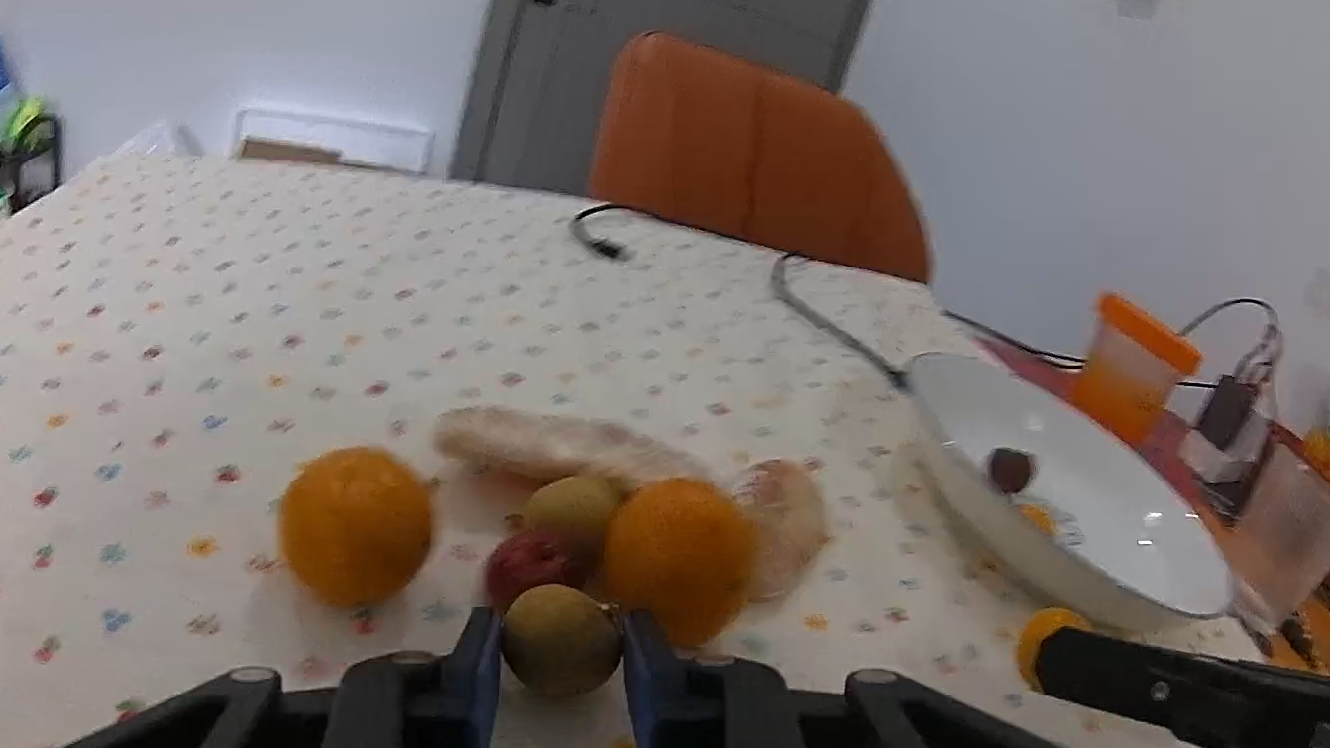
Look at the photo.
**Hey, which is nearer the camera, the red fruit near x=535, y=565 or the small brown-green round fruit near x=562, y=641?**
The small brown-green round fruit.

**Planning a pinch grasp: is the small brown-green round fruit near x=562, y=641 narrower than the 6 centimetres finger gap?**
Yes.

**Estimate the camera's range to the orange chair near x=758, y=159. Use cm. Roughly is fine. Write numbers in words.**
Seventy-three centimetres.

